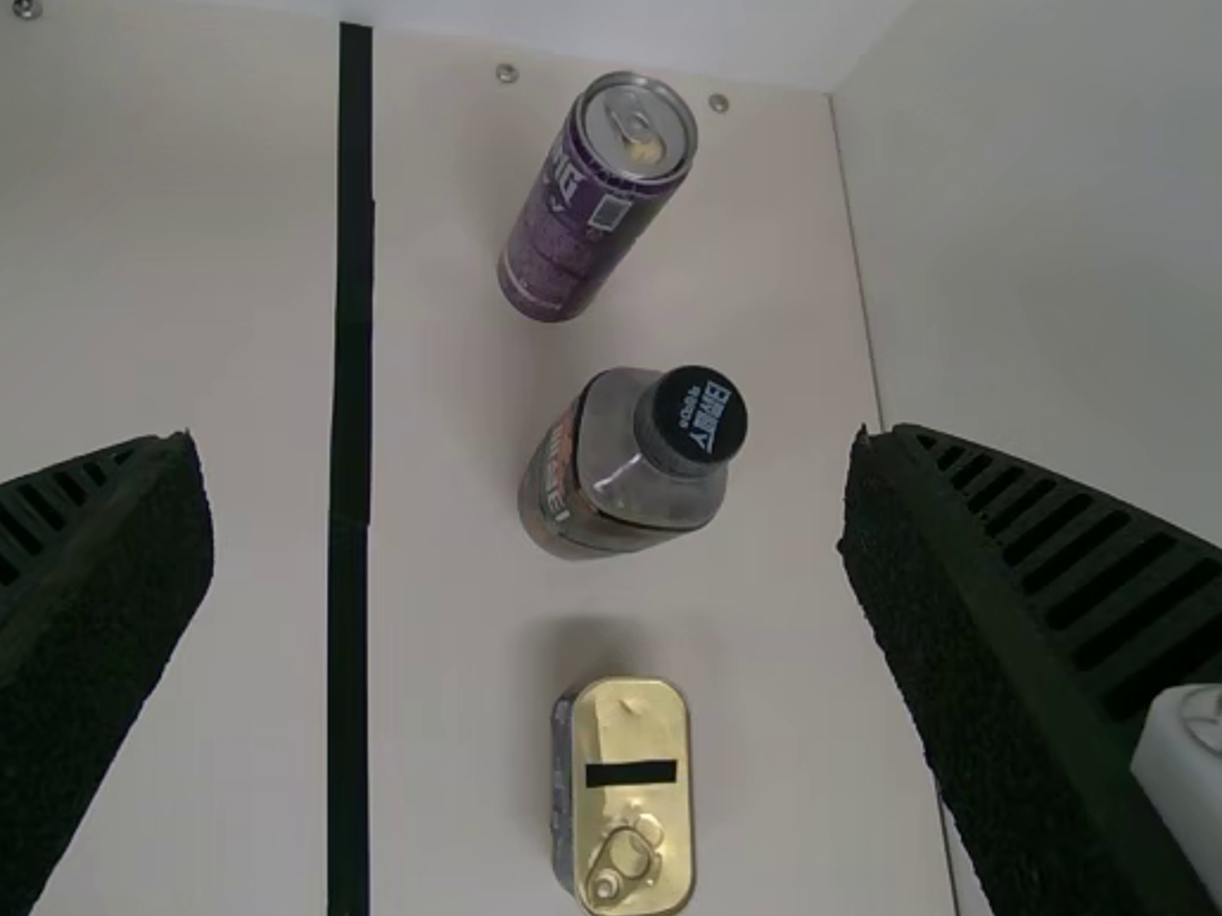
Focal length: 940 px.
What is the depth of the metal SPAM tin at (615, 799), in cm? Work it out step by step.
Physical size ≈ 6.2 cm
Edge pixels: (554, 799), (691, 799)
Apparent size = 691 - 554 = 137 px
Depth = focal length · physical size / apparent size = 940 · 6.2 / 137 = 42.5 cm
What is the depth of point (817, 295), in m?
0.583
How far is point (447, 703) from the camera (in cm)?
44.2
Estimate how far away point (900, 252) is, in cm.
56.2
